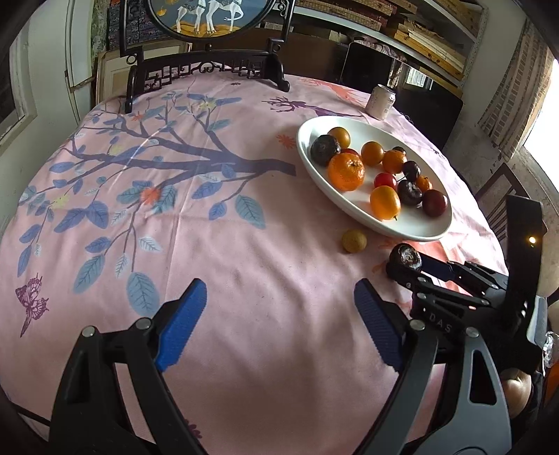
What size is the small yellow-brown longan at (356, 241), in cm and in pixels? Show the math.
Actual span ≈ 2.6 cm
Edge pixels: (340, 241), (367, 241)
Span in the image = 367 - 340 = 27 px
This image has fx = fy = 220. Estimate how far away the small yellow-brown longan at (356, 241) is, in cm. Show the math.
Distance = focal length · actual span / span in the image = 220 · 2.6 / 27 = 21.2 cm
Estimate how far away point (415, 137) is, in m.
0.461
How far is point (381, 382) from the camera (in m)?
0.128
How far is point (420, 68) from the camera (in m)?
0.873
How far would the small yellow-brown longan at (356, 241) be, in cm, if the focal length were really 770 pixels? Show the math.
Distance = focal length · actual span / span in the image = 770 · 2.6 / 27 = 74.1 cm
